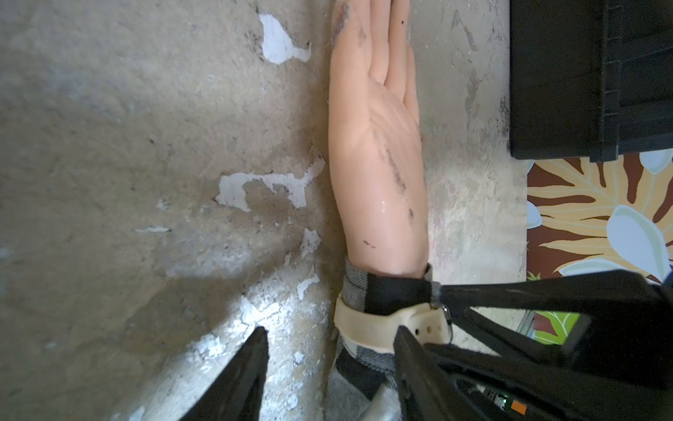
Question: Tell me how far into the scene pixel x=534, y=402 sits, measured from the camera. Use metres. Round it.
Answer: Its depth is about 0.08 metres.

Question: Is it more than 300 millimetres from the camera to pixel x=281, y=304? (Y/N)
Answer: N.

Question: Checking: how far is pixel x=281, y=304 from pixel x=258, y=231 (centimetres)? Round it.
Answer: Roughly 4 centimetres in a straight line.

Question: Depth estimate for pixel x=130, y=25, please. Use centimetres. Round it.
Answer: The camera is 8 centimetres from pixel x=130, y=25.

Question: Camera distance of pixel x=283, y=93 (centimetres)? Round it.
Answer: Depth: 12 centimetres.

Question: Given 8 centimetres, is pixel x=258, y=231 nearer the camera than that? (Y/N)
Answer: N.

